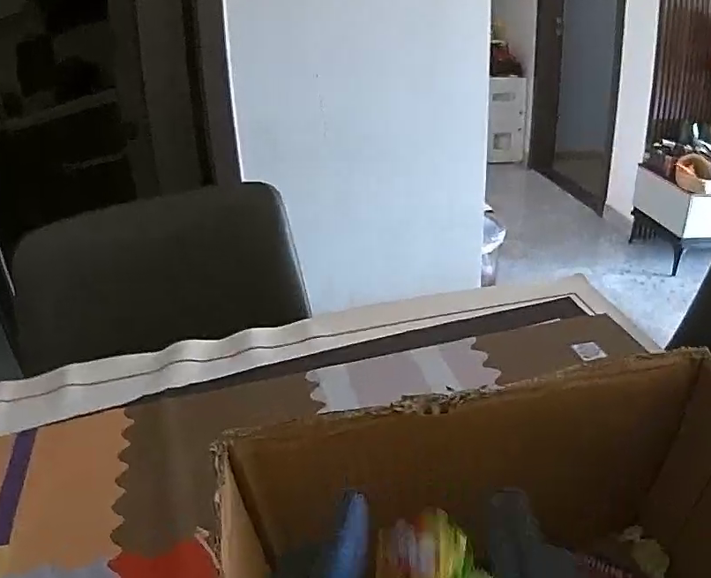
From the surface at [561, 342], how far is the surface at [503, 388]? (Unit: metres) Approximately 0.304 metres.
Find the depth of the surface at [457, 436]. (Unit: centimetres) Maybe 21.3 centimetres.
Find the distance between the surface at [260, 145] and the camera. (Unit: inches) The camera is 46.9 inches from the surface at [260, 145].
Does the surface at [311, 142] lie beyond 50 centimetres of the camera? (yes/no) yes
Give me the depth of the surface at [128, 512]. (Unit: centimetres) Around 35.0 centimetres.
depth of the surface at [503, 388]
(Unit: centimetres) Estimated at 21.2 centimetres.
